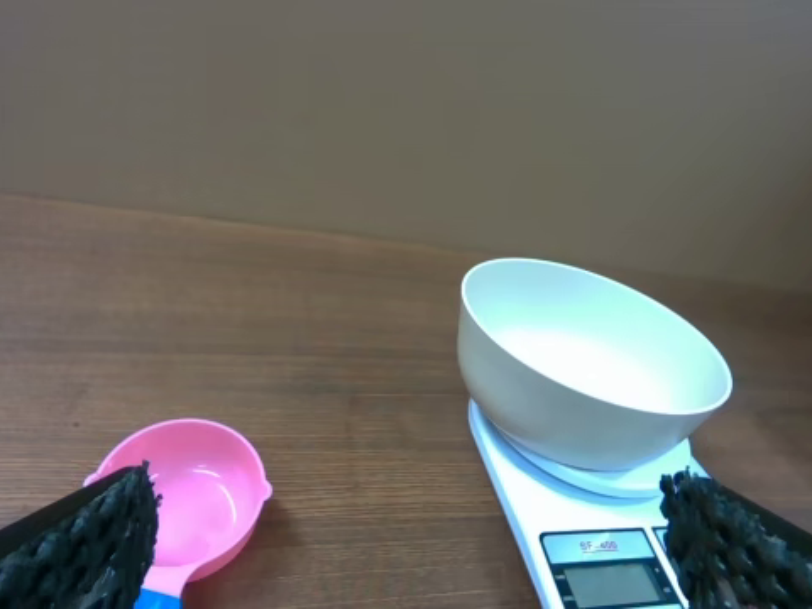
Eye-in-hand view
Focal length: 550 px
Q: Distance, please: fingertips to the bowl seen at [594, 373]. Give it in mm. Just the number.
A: 332
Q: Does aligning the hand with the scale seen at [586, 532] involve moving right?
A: yes
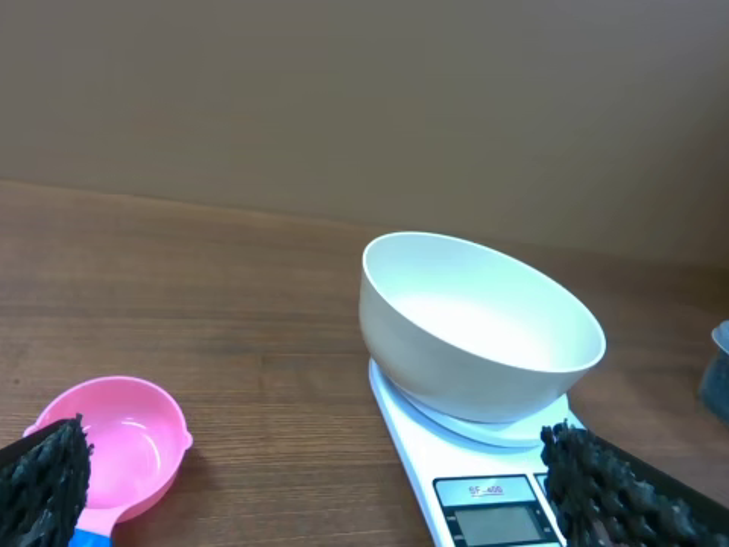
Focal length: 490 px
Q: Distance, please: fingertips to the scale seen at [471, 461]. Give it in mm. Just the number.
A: 240
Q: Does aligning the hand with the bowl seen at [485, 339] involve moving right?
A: yes
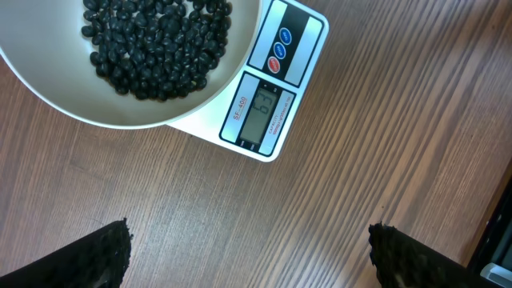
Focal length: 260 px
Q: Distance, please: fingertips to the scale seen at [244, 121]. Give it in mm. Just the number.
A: 165
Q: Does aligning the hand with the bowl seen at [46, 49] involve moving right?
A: no
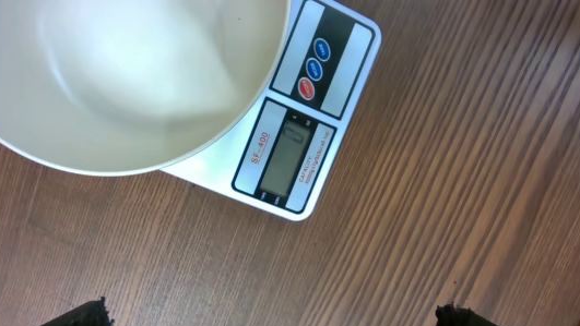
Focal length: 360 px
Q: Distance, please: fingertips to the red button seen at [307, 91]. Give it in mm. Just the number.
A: 188
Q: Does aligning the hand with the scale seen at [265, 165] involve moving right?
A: no
